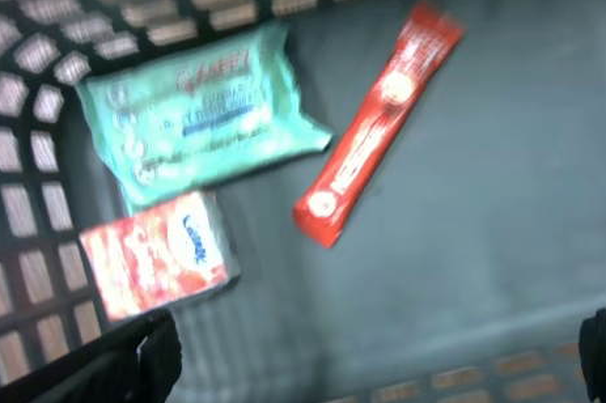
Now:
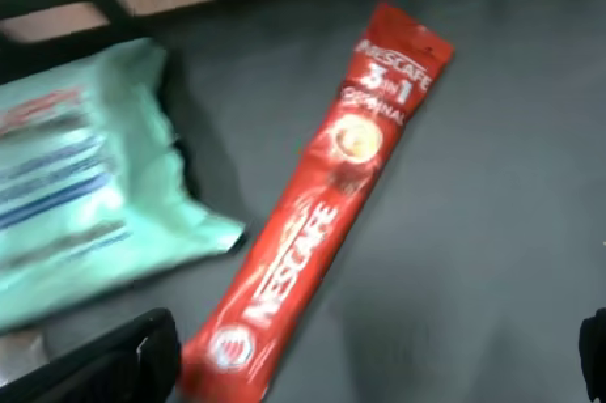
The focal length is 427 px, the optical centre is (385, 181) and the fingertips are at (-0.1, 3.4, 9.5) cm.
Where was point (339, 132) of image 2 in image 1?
[388, 84]
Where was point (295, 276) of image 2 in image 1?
[359, 166]
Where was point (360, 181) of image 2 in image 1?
[400, 112]
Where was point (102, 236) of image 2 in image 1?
[258, 135]
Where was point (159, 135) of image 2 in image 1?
[287, 81]
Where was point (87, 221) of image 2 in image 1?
[250, 127]
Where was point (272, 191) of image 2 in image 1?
[347, 116]
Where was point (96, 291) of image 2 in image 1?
[251, 167]
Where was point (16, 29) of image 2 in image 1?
[216, 18]
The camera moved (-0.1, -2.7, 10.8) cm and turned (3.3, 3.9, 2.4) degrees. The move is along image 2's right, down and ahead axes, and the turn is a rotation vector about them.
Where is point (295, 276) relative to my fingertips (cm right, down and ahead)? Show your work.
Same point in image 1: (359, 166)
Lens distortion: small
Without the rotation = (359, 166) rotated by (-3.3, -3.9, -2.4) degrees = (330, 192)
Disparity in y = 192 − 276 = -84 px
Pixels from centre = 192 − 181 = 11 px
Depth = (focal length × move down − pixels from centre × move ahead) ÷ disparity = (427 × (-2.7) − 11 × 10.8) ÷ (-84) = (-1152.9 − 118.8) ÷ (-84) = -1271.7 ÷ (-84) = 15.1 cm
Right of the camera = (x − centre x) × depth ÷ focal length = (295 − 385) × 15.1 ÷ 427 = -3.2 cm
Down from the camera = (y − centre y) × depth ÷ focal length = (276 − 181) × 15.1 ÷ 427 = 3.4 cm
Offset = (right, down, depth) − fingertips = (-3.2, 3.4, 15.1) − (-0.1, 3.4, 9.5) = (-3.1, 0.0, 5.6) cm
Between the fingers? no
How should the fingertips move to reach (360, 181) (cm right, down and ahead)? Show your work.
Same point in image 1: (400, 112)
Lens distortion: small
Without the rotation = (400, 112) rotated by (-3.3, -3.9, -2.4) degrees = (369, 137)
Disparity in y = 137 − 181 = -44 px
Pixels from centre = 137 − 181 = -44 px
Depth = (focal length × move down − pixels from centre × move ahead) ÷ disparity = (427 × (-2.7) − (-44) × 10.8) ÷ (-44) = (-1152.9 − (-475.2)) ÷ (-44) = -677.7 ÷ (-44) = 15.4 cm
Right of the camera = (x − centre x) × depth ÷ focal length = (360 − 385) × 15.4 ÷ 427 = -0.9 cm
Down from the camera = (y − centre y) × depth ÷ focal length = (181 − 181) × 15.4 ÷ 427 = 0.0 cm
Offset = (right, down, depth) − fingertips = (-0.9, 0.0, 15.4) − (-0.1, 3.4, 9.5) = (-0.8, -3.4, 5.9) cm
Between the fingers? no
